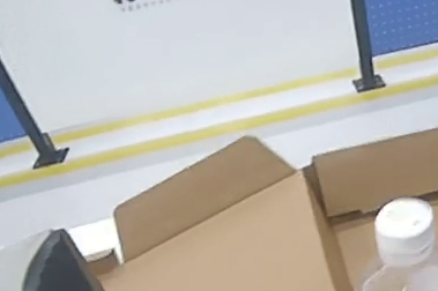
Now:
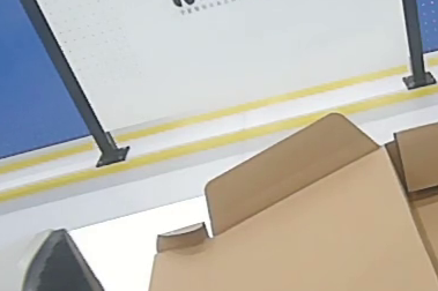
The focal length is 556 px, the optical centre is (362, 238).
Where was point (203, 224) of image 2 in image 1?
[113, 250]
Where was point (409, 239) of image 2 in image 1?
[319, 272]
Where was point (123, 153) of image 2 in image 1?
[61, 154]
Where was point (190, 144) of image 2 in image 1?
[134, 146]
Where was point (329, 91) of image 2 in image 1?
[279, 93]
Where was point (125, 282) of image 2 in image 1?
out of view
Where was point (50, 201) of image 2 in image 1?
out of view
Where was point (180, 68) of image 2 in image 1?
[122, 67]
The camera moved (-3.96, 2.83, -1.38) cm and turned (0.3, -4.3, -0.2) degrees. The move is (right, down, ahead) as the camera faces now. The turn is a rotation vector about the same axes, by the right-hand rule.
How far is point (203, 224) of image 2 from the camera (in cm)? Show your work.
Match in image 1: (113, 250)
Lens distortion: small
Corrected for the turn = (113, 250) rotated by (-0.3, 4.3, 0.2) degrees = (161, 252)
Disparity in x = 161 - 203 = -42 px
Pixels from centre = 161 - 362 = -201 px
Depth = (focal length * move right - pixels from centre * move ahead) / disparity = (556 * (-3.96) - (-201) * (-1.38)) / (-42) = (-2201.76 - 277.38) / (-42) = -2479.14 / (-42) = 59.0 cm
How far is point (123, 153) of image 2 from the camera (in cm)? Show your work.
Match in image 1: (61, 154)
Lens distortion: too large to triangulate
Depth by eye: about 246.6 cm
